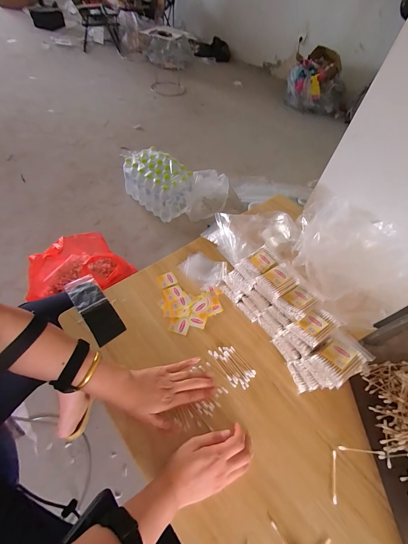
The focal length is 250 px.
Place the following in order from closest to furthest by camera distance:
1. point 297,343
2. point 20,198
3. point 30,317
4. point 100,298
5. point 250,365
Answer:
point 30,317 → point 297,343 → point 250,365 → point 100,298 → point 20,198

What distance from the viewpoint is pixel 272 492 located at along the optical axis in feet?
1.31

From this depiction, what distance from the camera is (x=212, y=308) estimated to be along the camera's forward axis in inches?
23.16

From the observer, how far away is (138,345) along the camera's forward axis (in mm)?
524

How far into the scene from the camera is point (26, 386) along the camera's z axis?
0.52 metres

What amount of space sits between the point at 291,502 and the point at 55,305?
591mm

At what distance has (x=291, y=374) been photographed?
50.7 cm

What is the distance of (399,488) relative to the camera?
0.41m

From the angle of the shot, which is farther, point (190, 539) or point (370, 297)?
point (370, 297)

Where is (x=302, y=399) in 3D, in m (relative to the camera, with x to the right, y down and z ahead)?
(0.194, 0.249, 0.485)

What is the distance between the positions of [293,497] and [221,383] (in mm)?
202

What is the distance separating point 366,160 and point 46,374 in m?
0.86

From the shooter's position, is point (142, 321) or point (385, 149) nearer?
point (142, 321)

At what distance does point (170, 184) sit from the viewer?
1361 mm

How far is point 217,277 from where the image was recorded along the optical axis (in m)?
0.63

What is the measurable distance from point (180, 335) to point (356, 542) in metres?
0.43

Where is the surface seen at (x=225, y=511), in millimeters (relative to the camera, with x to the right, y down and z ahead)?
(33, 379, 392)

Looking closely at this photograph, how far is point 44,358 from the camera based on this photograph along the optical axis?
35.1 cm

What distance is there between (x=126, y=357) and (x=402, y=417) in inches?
20.93

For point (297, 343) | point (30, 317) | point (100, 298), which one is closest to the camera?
point (30, 317)

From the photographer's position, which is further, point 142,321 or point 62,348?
point 142,321

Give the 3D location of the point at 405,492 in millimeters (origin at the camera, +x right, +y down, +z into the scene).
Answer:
(331, 362, 407)

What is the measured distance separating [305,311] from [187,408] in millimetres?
285
